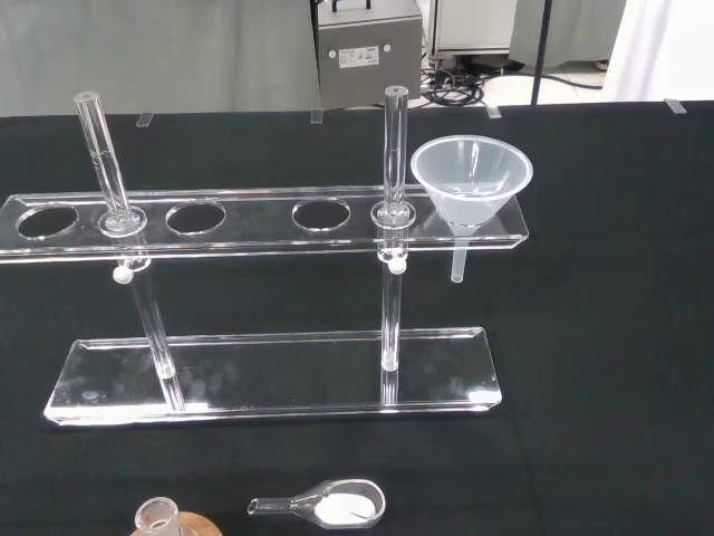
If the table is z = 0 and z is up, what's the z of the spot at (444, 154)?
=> 218 millimeters
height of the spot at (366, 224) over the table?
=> 184 millimeters
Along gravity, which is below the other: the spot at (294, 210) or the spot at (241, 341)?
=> the spot at (241, 341)
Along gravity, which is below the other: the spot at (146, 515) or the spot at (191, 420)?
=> the spot at (191, 420)
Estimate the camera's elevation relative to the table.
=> 491 millimeters
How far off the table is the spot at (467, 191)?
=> 194 millimeters
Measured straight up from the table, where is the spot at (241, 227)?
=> 185 millimeters
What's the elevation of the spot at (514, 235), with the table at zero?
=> 187 millimeters
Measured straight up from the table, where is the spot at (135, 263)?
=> 155 millimeters
